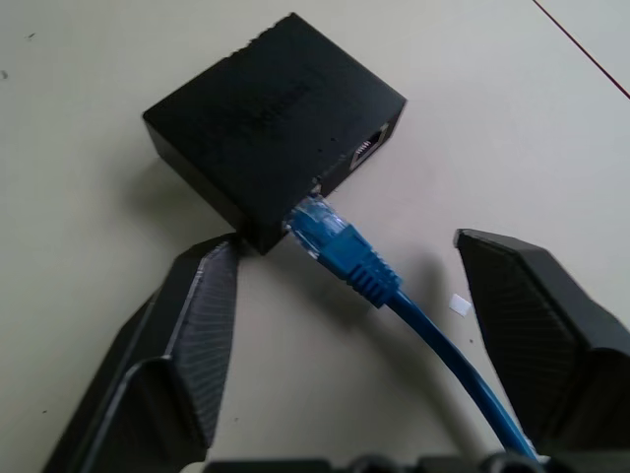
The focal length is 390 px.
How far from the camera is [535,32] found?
0.155 m

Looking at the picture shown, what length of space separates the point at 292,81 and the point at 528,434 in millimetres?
95

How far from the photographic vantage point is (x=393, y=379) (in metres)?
0.098

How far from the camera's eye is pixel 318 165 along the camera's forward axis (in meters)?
0.093

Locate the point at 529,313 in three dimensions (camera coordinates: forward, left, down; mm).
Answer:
(69, -40, 14)

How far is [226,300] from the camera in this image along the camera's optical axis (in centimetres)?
8.3

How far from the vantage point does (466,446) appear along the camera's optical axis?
0.307ft

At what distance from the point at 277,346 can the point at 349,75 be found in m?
0.074

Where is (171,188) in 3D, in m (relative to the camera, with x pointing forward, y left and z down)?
(0.109, 0.039, -0.013)

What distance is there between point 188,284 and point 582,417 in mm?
70

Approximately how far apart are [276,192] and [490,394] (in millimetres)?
68

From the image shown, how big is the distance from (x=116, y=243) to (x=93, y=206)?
1.3 centimetres

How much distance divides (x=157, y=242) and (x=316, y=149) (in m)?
0.048

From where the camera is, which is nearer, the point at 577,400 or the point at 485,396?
the point at 577,400

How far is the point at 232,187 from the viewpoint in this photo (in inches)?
3.55

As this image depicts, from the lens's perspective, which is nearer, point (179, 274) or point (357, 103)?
point (179, 274)

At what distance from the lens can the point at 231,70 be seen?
101mm

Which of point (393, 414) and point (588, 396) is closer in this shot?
point (588, 396)

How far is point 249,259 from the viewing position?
10.5cm

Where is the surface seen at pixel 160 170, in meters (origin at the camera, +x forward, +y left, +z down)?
(0.110, 0.042, -0.018)

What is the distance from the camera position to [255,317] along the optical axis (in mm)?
100
